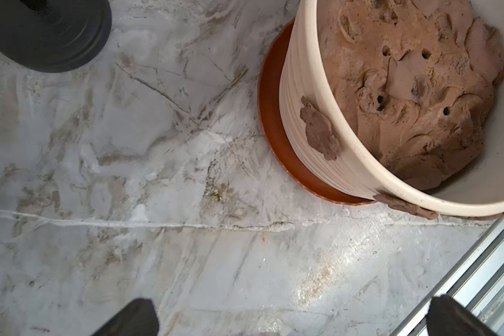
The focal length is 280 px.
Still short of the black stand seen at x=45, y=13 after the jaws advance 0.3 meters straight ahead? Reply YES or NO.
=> NO.
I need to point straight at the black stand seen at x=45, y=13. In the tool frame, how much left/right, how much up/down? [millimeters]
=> 244 left, 78 up
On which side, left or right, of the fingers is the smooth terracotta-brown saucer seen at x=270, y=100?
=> left
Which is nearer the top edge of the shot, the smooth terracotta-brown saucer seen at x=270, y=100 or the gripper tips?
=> The smooth terracotta-brown saucer seen at x=270, y=100.
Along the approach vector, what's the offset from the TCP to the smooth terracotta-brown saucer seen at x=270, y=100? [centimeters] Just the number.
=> 23.3
